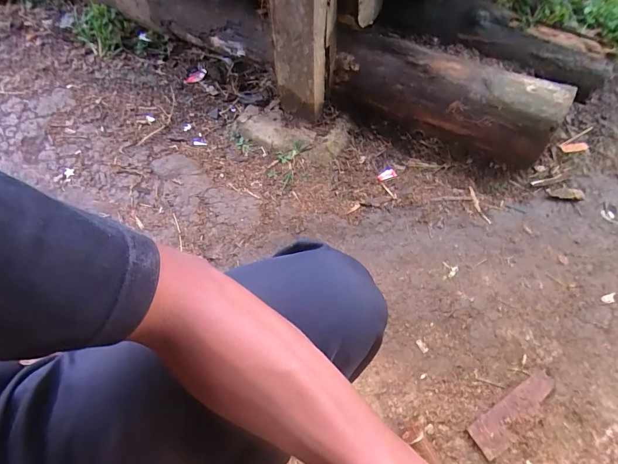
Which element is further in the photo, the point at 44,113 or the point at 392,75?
the point at 44,113

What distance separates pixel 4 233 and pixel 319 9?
29.19 inches

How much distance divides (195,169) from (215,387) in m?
0.755

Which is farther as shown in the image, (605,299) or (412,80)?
(412,80)

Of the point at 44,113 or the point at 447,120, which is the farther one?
the point at 44,113

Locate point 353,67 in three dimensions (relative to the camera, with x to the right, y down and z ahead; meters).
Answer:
(0.110, -0.411, 0.903)

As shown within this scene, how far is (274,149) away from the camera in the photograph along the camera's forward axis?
3.092 feet

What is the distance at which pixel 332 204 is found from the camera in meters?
0.856

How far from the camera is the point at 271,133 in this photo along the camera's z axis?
3.090 feet

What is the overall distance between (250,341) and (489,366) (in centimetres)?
58.0

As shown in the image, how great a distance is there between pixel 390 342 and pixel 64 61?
48.19 inches

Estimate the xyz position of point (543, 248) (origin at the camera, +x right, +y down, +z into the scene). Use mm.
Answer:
(535, 37, 824)

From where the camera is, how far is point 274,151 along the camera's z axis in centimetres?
93.9

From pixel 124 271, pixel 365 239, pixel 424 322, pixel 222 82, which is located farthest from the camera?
pixel 222 82

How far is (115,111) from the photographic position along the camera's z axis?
992mm

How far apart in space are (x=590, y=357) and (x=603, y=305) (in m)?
0.124

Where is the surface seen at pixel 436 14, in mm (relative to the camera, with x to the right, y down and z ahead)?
(335, -572, 951)

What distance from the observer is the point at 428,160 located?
3.090ft

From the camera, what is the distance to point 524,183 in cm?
90.0

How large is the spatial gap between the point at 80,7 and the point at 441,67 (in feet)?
3.878

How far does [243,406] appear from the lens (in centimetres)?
22.7

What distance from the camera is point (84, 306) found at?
188 mm

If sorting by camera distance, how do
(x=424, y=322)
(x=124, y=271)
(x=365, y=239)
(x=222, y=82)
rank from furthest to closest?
(x=222, y=82) > (x=365, y=239) > (x=424, y=322) > (x=124, y=271)
